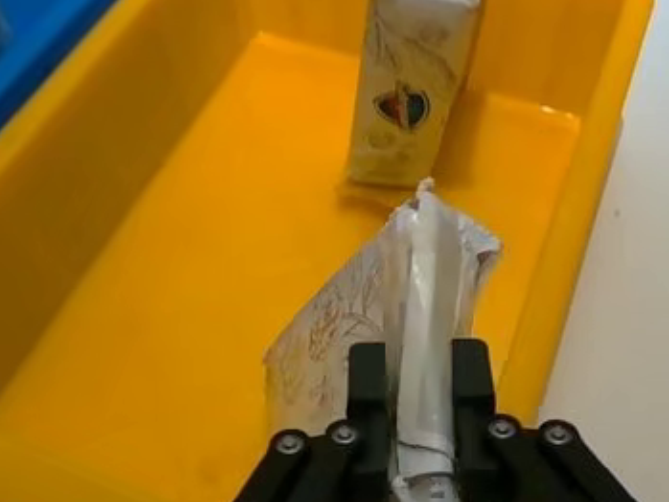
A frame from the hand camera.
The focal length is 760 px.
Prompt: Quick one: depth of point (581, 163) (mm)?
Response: 236 millimetres from the camera.

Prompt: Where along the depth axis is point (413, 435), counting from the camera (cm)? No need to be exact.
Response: The camera is 15 centimetres from point (413, 435).

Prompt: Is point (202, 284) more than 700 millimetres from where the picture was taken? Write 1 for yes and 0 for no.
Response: 0

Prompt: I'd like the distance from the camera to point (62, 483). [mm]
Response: Point (62, 483) sits about 187 millimetres away.

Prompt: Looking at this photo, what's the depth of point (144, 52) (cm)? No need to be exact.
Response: Estimated at 28 centimetres.

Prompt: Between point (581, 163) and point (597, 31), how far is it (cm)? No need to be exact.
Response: Close to 8 centimetres.

